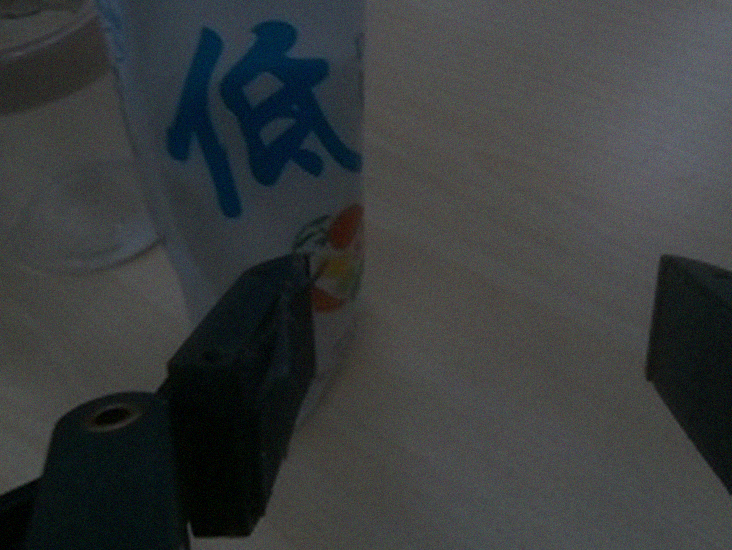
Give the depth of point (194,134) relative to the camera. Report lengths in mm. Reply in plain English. Depth: 130 millimetres.
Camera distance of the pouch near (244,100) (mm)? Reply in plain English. It's 126 millimetres away.
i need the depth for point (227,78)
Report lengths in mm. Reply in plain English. Around 123 millimetres.
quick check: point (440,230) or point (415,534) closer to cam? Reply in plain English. Point (415,534) is the nearer one.
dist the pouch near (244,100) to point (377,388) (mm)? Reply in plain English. approx 113 millimetres
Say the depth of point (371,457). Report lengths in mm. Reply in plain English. Somewhere near 191 millimetres.
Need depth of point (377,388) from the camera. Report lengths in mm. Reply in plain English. It's 207 millimetres away.
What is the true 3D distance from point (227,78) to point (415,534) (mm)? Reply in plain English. Somewhere around 133 millimetres.
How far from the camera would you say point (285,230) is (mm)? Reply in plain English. Approximately 147 millimetres.
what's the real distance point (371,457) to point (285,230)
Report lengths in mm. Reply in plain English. They're about 84 millimetres apart.
